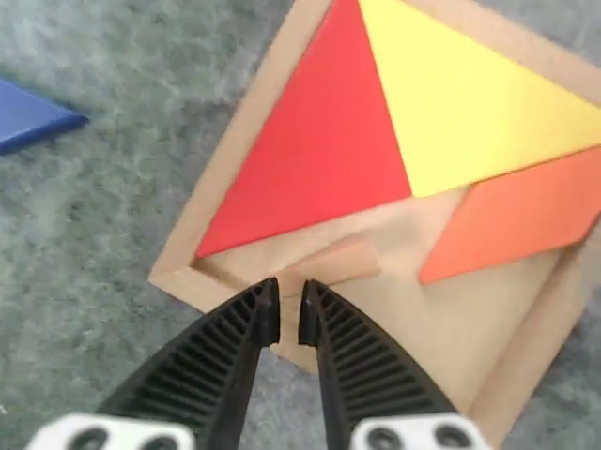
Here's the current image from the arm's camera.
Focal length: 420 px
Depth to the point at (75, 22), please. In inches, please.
5.5 inches
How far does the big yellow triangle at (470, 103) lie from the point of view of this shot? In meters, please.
0.127 meters
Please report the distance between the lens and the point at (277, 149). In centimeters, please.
13.0 centimeters
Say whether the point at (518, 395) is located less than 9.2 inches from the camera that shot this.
yep
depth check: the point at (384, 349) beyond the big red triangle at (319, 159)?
nope
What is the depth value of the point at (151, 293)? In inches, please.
5.6 inches
